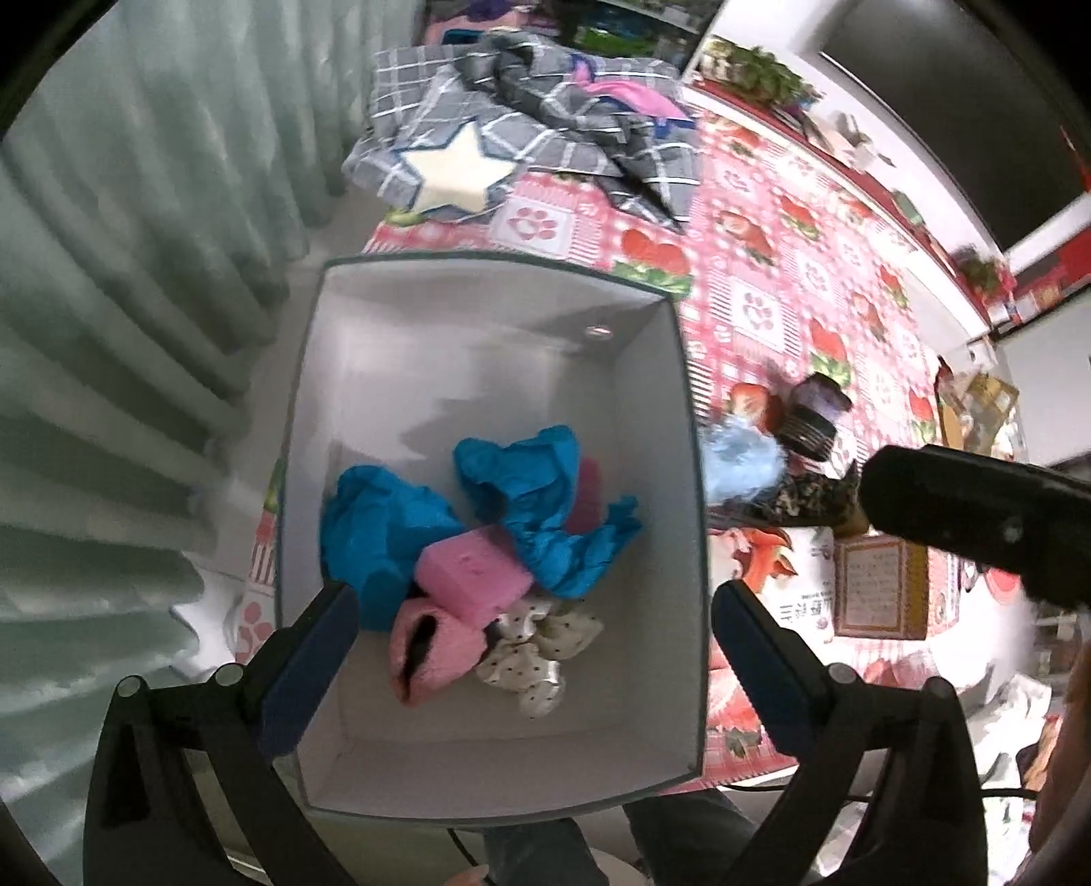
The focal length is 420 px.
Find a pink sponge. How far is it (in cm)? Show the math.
Location: (471, 573)
Opposite edges: (445, 539), (503, 610)
Size in pixels = sqrt((503 - 445)^2 + (610 - 539)^2) = 92 px
Physical size ≈ 4.7 cm
Depth = focal length * physical size / size in pixels = 420 * 4.7 / 92 = 21.5 cm
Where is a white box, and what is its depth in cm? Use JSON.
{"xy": [426, 352], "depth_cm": 28.4}
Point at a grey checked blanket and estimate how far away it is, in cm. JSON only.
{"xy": [547, 105], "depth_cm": 29.7}
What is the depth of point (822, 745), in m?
0.045
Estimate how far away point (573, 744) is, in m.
0.225
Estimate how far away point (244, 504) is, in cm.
73.6
